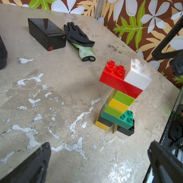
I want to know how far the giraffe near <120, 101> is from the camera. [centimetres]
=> 17.1 cm
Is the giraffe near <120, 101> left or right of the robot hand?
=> right
